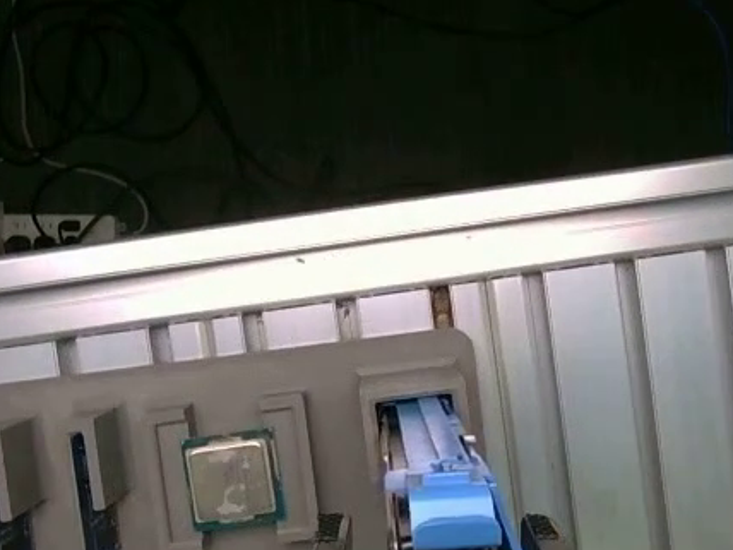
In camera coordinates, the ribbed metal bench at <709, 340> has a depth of 28.4 cm.
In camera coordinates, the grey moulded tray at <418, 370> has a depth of 27.2 cm.
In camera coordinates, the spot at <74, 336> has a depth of 29.3 cm.
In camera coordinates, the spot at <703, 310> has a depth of 28.4 cm.
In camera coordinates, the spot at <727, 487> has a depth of 28.4 cm.
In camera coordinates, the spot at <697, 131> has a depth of 110.2 cm.
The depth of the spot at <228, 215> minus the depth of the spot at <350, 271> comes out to 83.3 cm.
